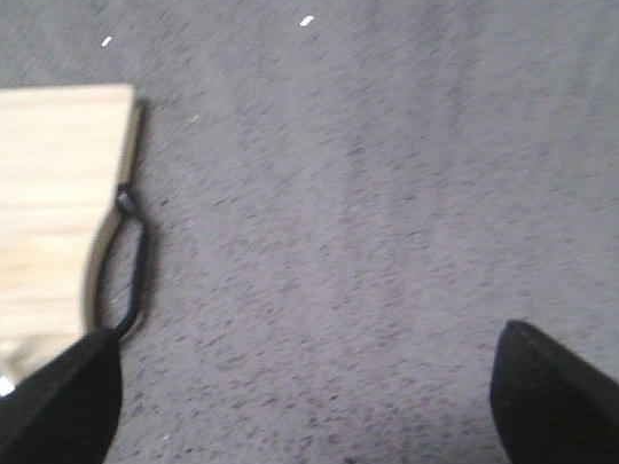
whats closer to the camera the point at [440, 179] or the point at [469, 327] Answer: the point at [469, 327]
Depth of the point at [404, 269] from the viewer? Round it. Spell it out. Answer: thirty centimetres
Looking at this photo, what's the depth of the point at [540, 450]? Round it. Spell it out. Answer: ten centimetres
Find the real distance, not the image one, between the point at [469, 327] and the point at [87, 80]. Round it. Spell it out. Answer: thirty-one centimetres
